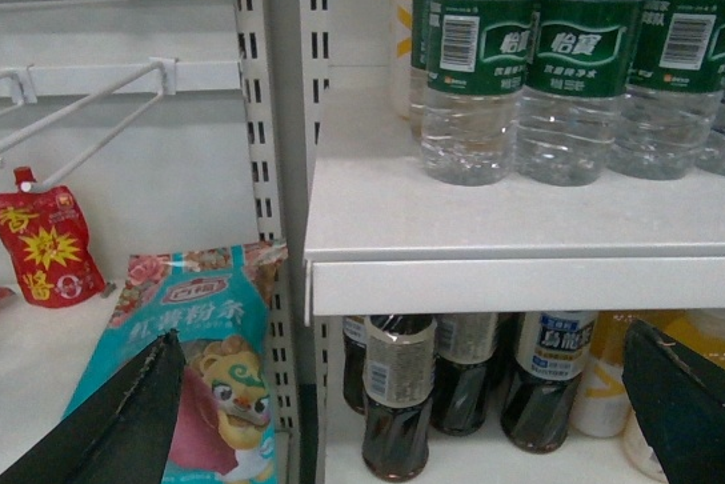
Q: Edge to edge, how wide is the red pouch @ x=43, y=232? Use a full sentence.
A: Side to side, the width of the red pouch @ x=43, y=232 is about 91 millimetres.
